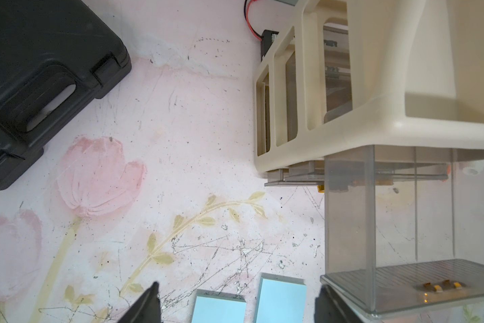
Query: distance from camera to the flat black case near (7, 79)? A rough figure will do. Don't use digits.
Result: Twenty-five centimetres
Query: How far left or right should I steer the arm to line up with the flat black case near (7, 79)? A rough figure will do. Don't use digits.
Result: Left: twenty-five centimetres
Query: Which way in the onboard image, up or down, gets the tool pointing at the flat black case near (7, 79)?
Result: Up
